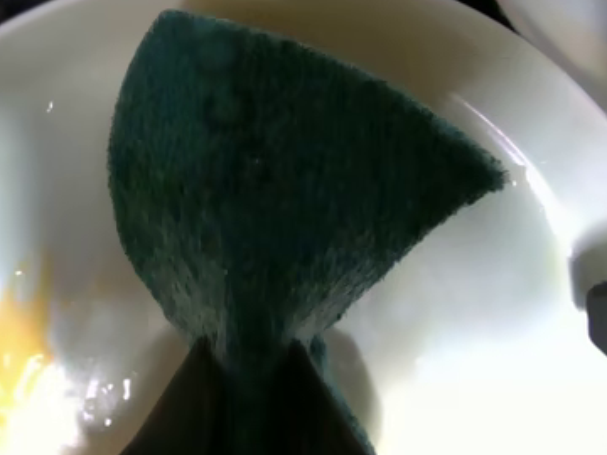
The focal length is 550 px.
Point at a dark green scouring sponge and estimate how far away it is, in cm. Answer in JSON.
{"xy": [289, 172], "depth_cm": 8.4}
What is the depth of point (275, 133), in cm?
8.4
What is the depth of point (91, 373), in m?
0.12
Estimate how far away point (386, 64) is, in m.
0.11
